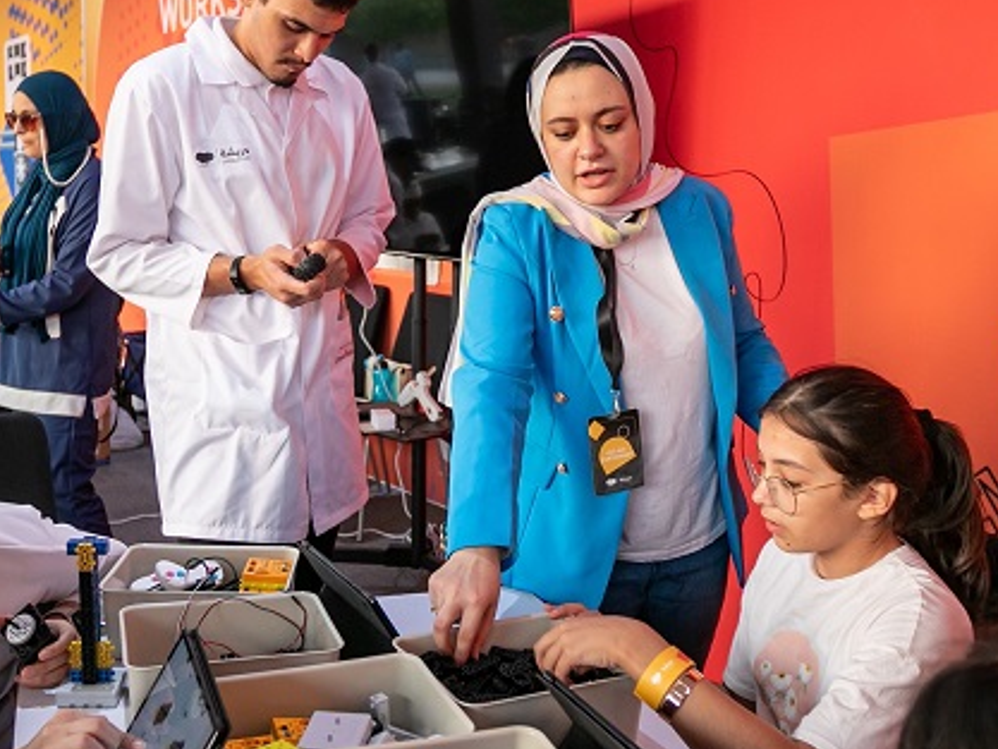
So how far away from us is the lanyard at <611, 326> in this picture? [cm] About 224.5 cm.
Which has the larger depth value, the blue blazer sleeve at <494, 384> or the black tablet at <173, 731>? The blue blazer sleeve.
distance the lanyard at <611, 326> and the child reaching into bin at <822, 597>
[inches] About 21.7 in.
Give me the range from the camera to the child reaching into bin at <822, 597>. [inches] About 75.8 in.
